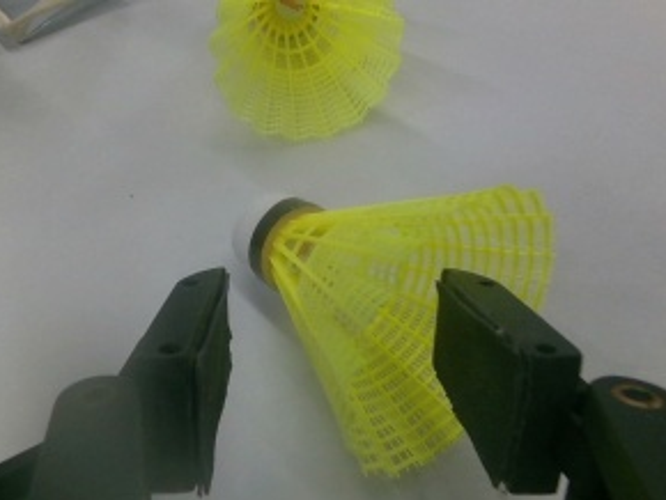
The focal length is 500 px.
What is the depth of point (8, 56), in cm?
26.4
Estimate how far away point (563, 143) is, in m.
0.170
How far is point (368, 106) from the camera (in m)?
0.188
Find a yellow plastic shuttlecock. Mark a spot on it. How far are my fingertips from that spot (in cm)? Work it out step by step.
Where the fingertips would meet: at (328, 303), depth ≈ 11.2 cm
Yellow plastic shuttlecock: at (308, 51), depth ≈ 20.5 cm
Forward = object depth - fingertip depth = 20.5 - 11.2 = 9.3 cm
Right of the fingertips ≈ -0.1 cm
Down from the fingertips ≈ -9.8 cm
Straight-line distance = √(forward² + right² + down²) = √(9.3² + (-0.1)² + (-9.8)²) = 13.5 cm
